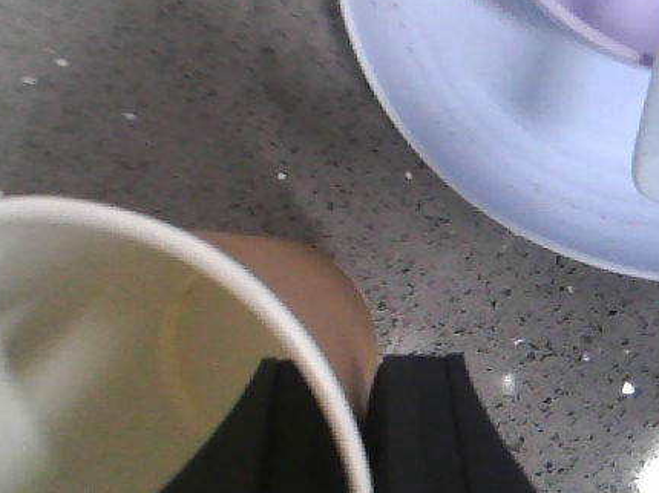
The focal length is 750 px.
point-to-point distance pixel (143, 310)–pixel (328, 126) (mm): 113
pixel (328, 126) camera distance (mm): 266
pixel (143, 310) compared to pixel (334, 11), nearer: pixel (143, 310)
pixel (249, 449) vs pixel (538, 207) closest: pixel (249, 449)
measured depth of pixel (409, 238) (mm): 260
pixel (301, 29) depth value (mm): 268
pixel (538, 207) distance from pixel (301, 29) (mm): 105
